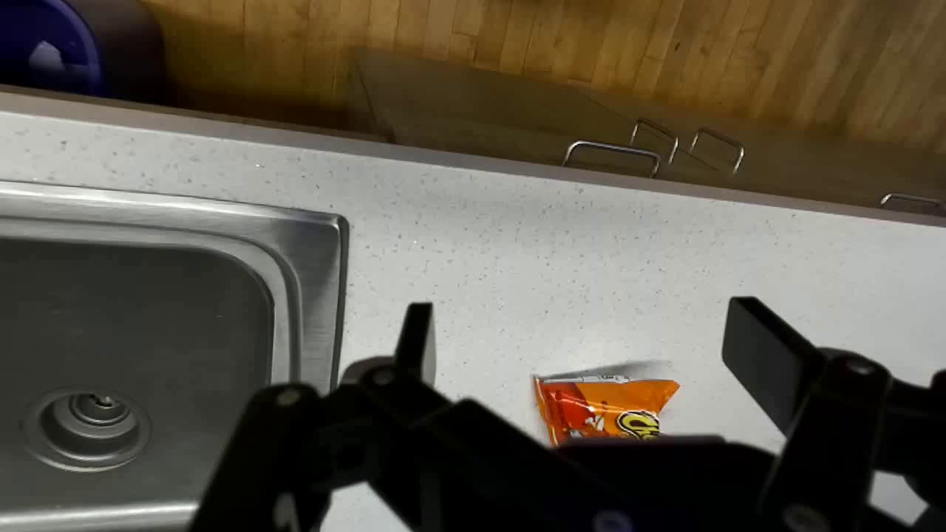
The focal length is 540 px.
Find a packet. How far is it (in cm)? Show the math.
Position in the image: (606, 406)
Opposite edges: (536, 406), (671, 398)
Span in the image = √((671 − 536)² + (406 − 398)²) = 135 px
Actual span ≈ 11.8 cm
Distance = focal length × actual span / span in the image = 540 × 11.8 / 135 = 47.2 cm
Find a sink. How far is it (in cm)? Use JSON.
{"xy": [318, 258], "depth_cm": 37.5}
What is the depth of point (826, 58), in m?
1.403
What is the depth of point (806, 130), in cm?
149.3
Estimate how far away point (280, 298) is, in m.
0.391
